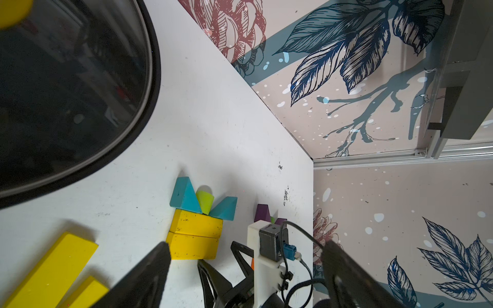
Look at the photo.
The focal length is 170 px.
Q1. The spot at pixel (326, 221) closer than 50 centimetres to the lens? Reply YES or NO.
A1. NO.

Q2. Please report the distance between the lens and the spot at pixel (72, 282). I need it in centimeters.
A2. 15.6 centimetres.

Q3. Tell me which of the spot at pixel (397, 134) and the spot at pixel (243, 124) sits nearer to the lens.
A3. The spot at pixel (243, 124).

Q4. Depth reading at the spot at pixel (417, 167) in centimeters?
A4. 65.7 centimetres.

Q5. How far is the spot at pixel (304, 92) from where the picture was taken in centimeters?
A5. 50.7 centimetres.

